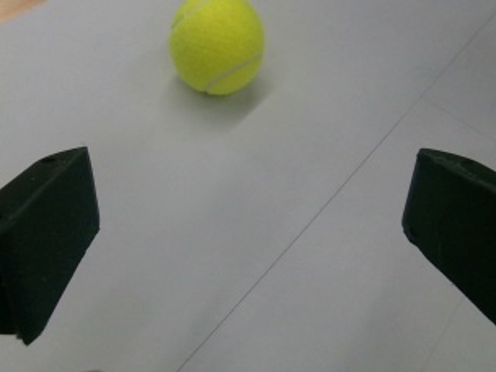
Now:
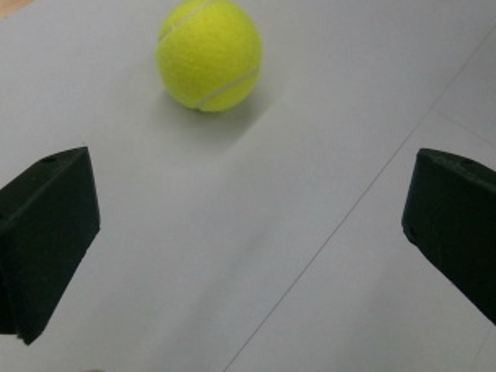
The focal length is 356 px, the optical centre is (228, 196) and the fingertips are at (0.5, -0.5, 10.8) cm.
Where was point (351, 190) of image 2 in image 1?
[344, 167]
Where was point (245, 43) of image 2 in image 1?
[249, 30]
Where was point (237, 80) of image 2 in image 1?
[242, 64]
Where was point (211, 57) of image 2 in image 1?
[219, 41]
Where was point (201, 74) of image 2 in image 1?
[209, 57]
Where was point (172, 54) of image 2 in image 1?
[183, 39]
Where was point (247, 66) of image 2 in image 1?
[251, 51]
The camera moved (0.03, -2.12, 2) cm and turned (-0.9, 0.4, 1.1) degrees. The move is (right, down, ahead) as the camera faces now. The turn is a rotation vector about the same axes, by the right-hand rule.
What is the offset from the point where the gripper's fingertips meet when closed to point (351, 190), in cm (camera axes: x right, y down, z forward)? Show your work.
Same point in image 1: (344, 167)
Lens distortion: small
With the camera's turn undone = (344, 167) rotated by (0.9, -0.4, -1.1) degrees = (341, 159)
Parallax in y = 159 - 190 = -31 px
Pixels from centre = 159 - 196 = -37 px
Depth = (focal length * move down - pixels from centre * move ahead) / parallax = (356 * (-2.12) - (-37) * 2) / (-31) = (-754.72 - (-74)) / (-31) = -680.72 / (-31) = 22.0 cm
Right of the camera = (x - centre x) * depth / focal length = (351 - 228) * 22.0 / 356 = 7.6 cm
Down from the camera = (y - centre y) * depth / focal length = (190 - 196) * 22.0 / 356 = -0.4 cm
From the fingertips = (right, down, depth) - fingertips = (7.6, -0.4, 22.0) - (0.5, -0.5, 10.8) = (7.1, 0.1, 11.2) cm
Between the fingers? no
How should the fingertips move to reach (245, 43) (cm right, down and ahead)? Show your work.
Same point in image 1: (249, 30)
Lens distortion: small
With the camera's turn undone = (249, 30) rotated by (0.9, -0.4, -1.1) degrees = (243, 23)
Parallax in y = 23 - 43 = -20 px
Pixels from centre = 23 - 196 = -173 px
Depth = (focal length * move down - pixels from centre * move ahead) / parallax = (356 * (-2.12) - (-173) * 2) / (-20) = (-754.72 - (-346)) / (-20) = -408.72 / (-20) = 20.4 cm
Right of the camera = (x - centre x) * depth / focal length = (245 - 228) * 20.4 / 356 = 1.0 cm
Down from the camera = (y - centre y) * depth / focal length = (43 - 196) * 20.4 / 356 = -8.8 cm
From the fingertips = (right, down, depth) - fingertips = (1.0, -8.8, 20.4) - (0.5, -0.5, 10.8) = (0.5, -8.3, 9.6) cm
Between the fingers? no
